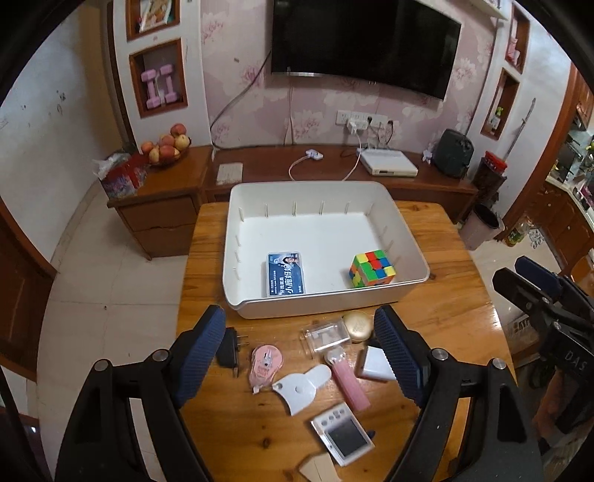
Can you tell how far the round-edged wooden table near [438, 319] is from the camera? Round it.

Its depth is about 35 centimetres.

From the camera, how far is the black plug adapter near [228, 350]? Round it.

Somewhere near 29 centimetres.

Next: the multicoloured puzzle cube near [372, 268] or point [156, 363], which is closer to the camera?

Going with point [156, 363].

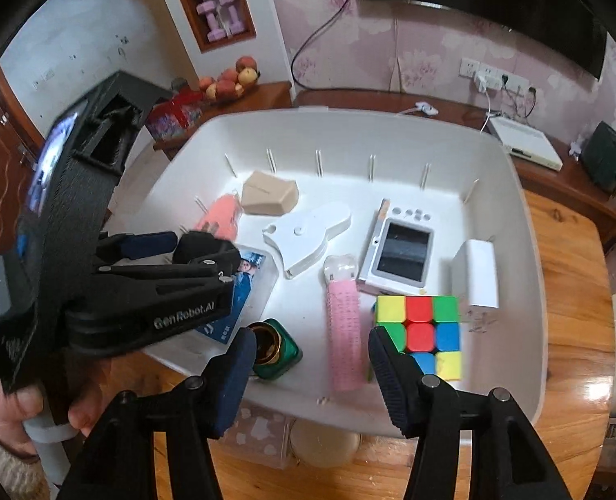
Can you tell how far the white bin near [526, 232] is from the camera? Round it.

Its depth is about 12 centimetres.

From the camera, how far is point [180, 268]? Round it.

Somewhere near 12 centimetres.

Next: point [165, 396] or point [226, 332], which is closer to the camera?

Going with point [165, 396].

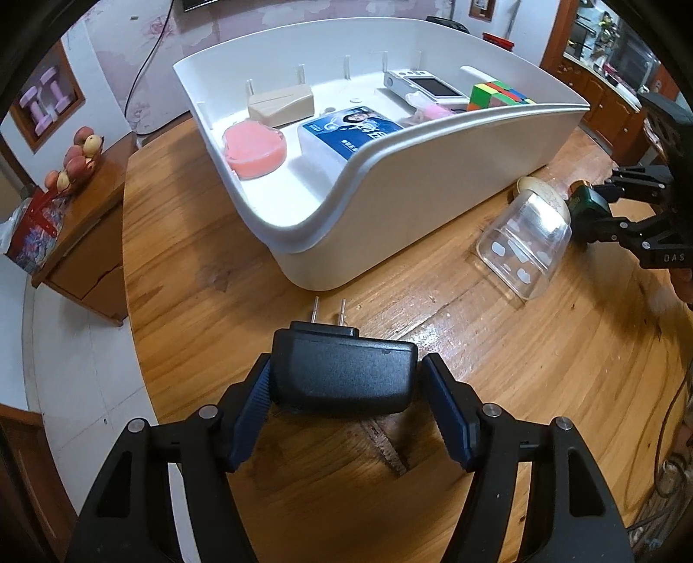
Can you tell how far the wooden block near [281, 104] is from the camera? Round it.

Its depth is about 18 centimetres.

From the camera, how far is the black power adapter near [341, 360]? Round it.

Somewhere near 10 centimetres.

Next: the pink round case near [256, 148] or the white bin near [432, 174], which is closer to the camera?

Going with the white bin.

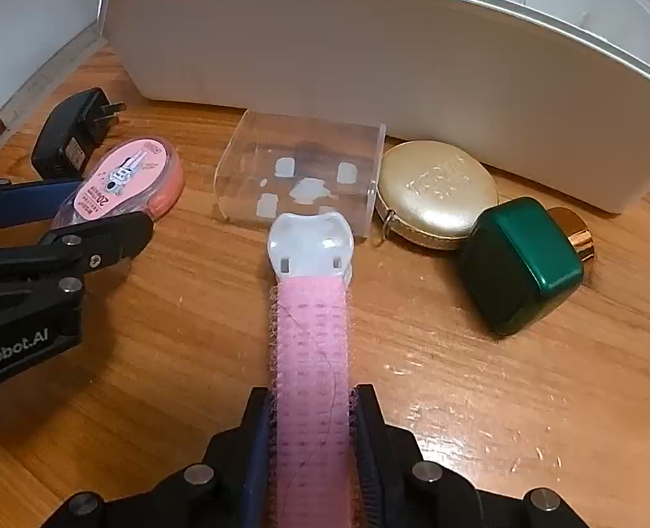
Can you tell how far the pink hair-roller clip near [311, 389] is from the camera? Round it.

Its depth is about 11 centimetres.

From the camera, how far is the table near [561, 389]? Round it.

Somewhere near 11 centimetres.

